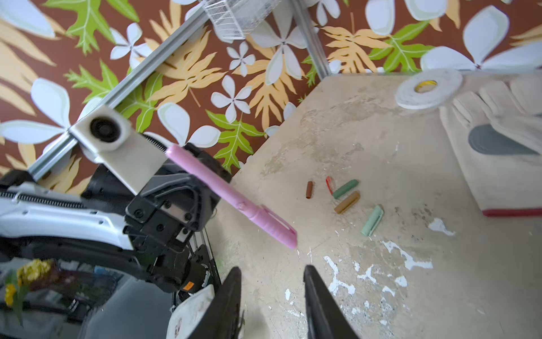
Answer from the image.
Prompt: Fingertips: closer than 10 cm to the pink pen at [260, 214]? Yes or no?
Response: yes

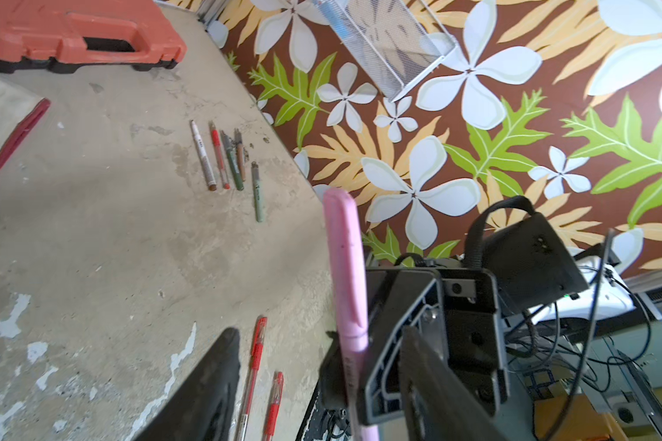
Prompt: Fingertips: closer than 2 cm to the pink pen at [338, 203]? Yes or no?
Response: no

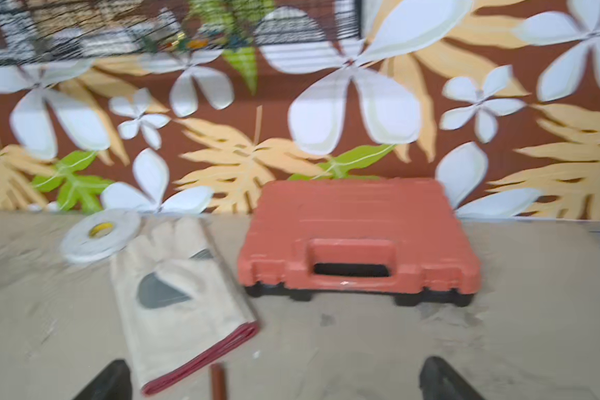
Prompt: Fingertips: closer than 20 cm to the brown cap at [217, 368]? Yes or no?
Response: no

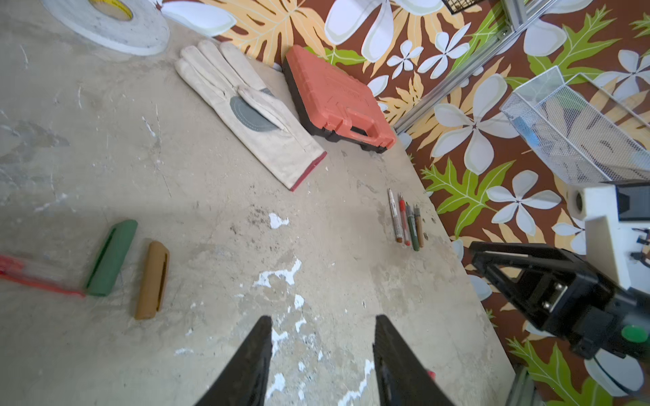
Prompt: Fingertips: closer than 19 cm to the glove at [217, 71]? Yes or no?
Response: no

